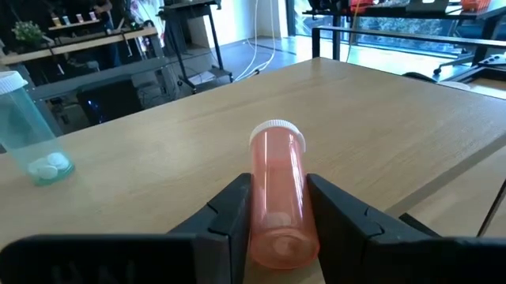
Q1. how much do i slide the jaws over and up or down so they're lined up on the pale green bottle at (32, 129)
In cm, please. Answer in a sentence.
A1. Shift it 13.1 cm to the left and 1.6 cm up.

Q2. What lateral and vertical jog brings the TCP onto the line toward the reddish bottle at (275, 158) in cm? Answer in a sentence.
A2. Shift it 0.1 cm to the left and 1.2 cm up.

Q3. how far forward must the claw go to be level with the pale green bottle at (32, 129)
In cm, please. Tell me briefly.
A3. Around 3.5 cm to go.

